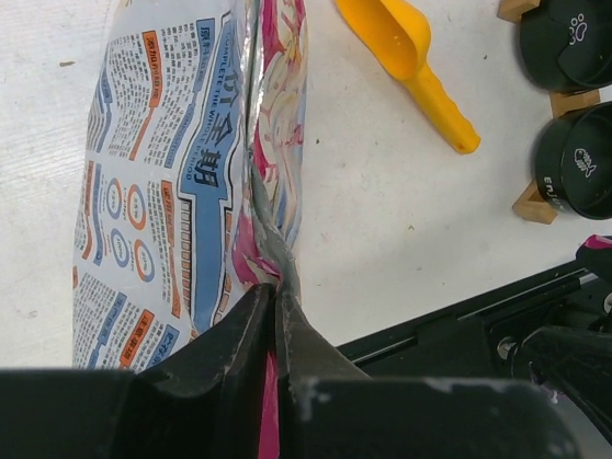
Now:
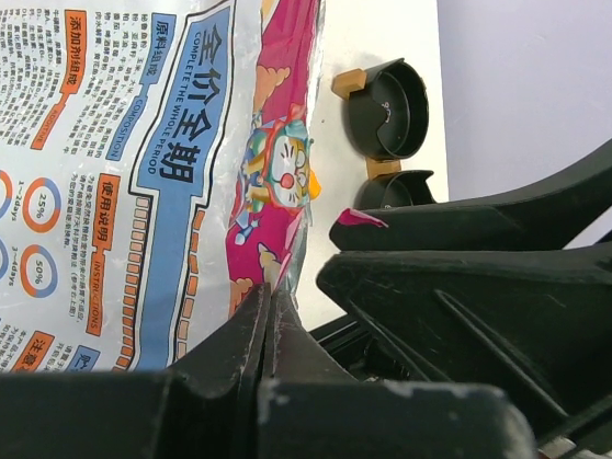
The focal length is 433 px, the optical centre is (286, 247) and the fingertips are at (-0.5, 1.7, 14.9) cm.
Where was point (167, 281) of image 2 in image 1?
[210, 277]
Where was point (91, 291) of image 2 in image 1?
[172, 280]
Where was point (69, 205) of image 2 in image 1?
[149, 208]
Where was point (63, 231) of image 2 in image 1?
[150, 229]
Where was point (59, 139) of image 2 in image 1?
[143, 150]
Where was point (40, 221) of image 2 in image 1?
[137, 221]
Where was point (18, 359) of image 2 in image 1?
[132, 331]
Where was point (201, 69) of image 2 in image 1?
[229, 71]
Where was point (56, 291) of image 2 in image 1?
[155, 278]
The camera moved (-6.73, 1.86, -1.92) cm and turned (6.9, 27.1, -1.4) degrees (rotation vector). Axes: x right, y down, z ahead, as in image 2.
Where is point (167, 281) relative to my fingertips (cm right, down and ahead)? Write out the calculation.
Match in image 1: (210, 277)
Lens distortion: small
Corrected for the turn = (210, 277) rotated by (-6.9, -27.1, 1.4) degrees = (-47, 339)
Shift in x = -47 - 167 = -214 px
Pixels from centre = -47 - 286 = -333 px
Depth = (focal length * move right - pixels from centre * move ahead) / shift = (433 * (-6.73) - (-333) * (-1.92)) / (-214) = (-2914.09 - 639.36) / (-214) = -3553.45 / (-214) = 16.6 cm
Right of the camera = (x - centre x) * depth / focal length = (167 - 286) * 16.6 / 433 = -4.6 cm
Down from the camera = (y - centre y) * depth / focal length = (281 - 247) * 16.6 / 433 = 1.3 cm
Offset = (right, down, depth) - fingertips = (-4.6, 1.3, 16.6) - (-0.5, 1.7, 14.9) = (-4.1, -0.4, 1.7) cm
Would the fingertips close on that exact spot? maybe
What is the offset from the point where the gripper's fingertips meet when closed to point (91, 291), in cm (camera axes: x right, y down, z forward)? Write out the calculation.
Match in image 1: (172, 280)
Lens distortion: small
Corrected for the turn = (172, 280) rotated by (-6.9, -27.1, 1.4) degrees = (-110, 346)
Shift in x = -110 - 91 = -201 px
Pixels from centre = -110 - 286 = -396 px
Depth = (focal length * move right - pixels from centre * move ahead) / shift = (433 * (-6.73) - (-396) * (-1.92)) / (-201) = (-2914.09 - 760.32) / (-201) = -3674.41 / (-201) = 18.3 cm
Right of the camera = (x - centre x) * depth / focal length = (91 - 286) * 18.3 / 433 = -8.2 cm
Down from the camera = (y - centre y) * depth / focal length = (291 - 247) * 18.3 / 433 = 1.9 cm
Offset = (right, down, depth) - fingertips = (-8.2, 1.9, 18.3) - (-0.5, 1.7, 14.9) = (-7.7, 0.2, 3.4) cm
Would the fingertips close on that exact spot? no
